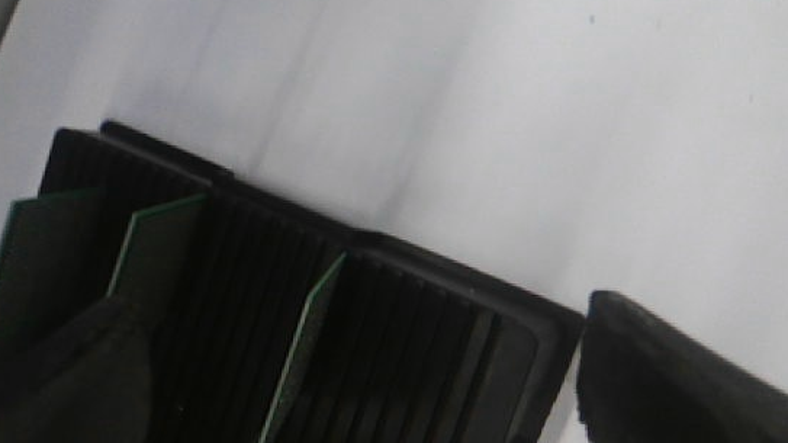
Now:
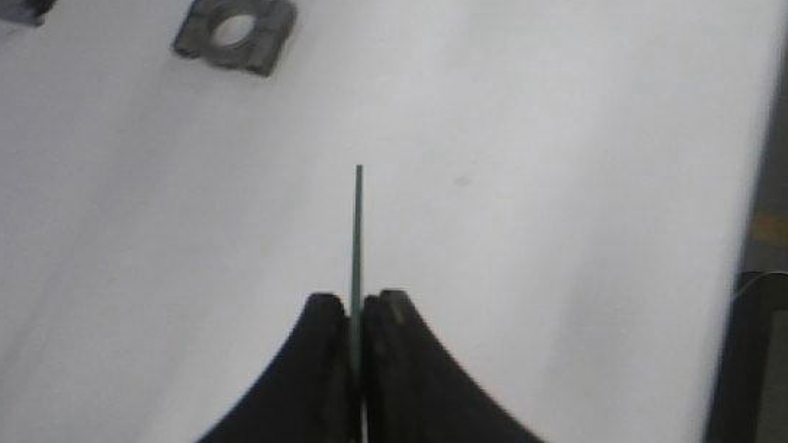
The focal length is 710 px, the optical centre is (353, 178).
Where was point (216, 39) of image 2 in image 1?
out of view
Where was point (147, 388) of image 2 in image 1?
[426, 62]
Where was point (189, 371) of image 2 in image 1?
[465, 43]
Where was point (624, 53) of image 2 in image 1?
out of view
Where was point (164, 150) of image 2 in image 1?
out of view
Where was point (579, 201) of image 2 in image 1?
out of view
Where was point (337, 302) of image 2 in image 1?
on the gripper
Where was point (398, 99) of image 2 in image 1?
out of view
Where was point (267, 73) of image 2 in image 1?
out of view
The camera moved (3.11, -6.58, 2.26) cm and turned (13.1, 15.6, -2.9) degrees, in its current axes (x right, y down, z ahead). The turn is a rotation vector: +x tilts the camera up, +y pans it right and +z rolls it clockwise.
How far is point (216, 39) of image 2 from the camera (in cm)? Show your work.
Same point in image 1: out of view, so can't triangulate
Estimated depth ≈ 35.8 cm
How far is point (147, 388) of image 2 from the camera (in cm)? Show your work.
Same point in image 1: (426, 62)
Lens distortion: small
Corrected for the turn = (426, 62) rotated by (-13.1, -15.6, 2.9) degrees = (232, 225)
Shift in y = 225 − 388 = -163 px
Pixels from centre = 225 − 178 = 47 px
Depth = (focal length × move down − pixels from centre × move ahead) ÷ shift = (710 × (-6.58) − 47 × 2.26) ÷ (-163) = (-4671.8 − 106.22) ÷ (-163) = -4778.02 ÷ (-163) = 29.3 cm
